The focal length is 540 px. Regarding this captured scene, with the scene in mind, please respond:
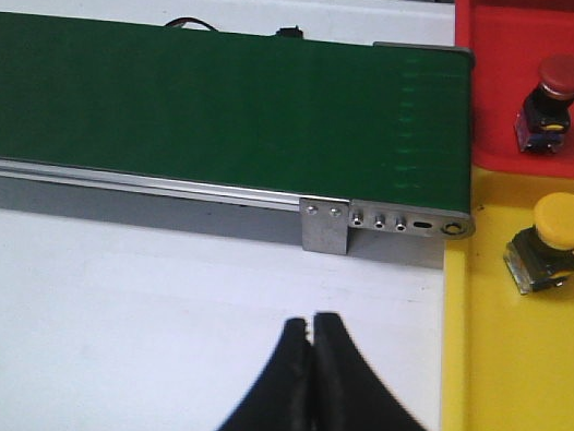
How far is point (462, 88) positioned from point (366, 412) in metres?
0.356

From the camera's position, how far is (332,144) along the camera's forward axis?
1.213 feet

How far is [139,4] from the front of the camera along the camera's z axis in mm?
577

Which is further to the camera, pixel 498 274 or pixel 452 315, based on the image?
pixel 498 274

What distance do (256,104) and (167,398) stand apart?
8.33 inches

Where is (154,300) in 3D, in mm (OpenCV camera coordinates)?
(-96, 61, 394)

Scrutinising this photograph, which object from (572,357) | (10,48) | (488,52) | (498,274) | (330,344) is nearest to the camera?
(330,344)

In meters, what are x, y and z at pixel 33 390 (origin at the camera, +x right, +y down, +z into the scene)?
(-0.167, 0.115, 0.365)

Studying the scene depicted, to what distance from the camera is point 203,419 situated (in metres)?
0.347

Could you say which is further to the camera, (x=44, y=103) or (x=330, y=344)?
(x=44, y=103)

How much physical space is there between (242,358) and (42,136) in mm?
210

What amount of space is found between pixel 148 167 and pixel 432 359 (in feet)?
0.753

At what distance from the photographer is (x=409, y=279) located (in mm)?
388

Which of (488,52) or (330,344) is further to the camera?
(488,52)

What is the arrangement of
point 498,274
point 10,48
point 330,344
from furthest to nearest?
point 10,48 → point 498,274 → point 330,344

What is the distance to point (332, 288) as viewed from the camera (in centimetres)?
38.9

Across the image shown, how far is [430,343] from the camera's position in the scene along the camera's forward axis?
36.2cm

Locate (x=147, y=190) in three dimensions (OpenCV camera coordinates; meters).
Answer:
(-0.095, -0.017, 0.373)

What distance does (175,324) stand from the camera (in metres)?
0.383

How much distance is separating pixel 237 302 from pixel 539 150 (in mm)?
269

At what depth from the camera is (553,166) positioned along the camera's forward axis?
392 millimetres

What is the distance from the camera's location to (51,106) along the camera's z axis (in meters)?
0.404

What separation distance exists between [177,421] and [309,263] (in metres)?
0.139
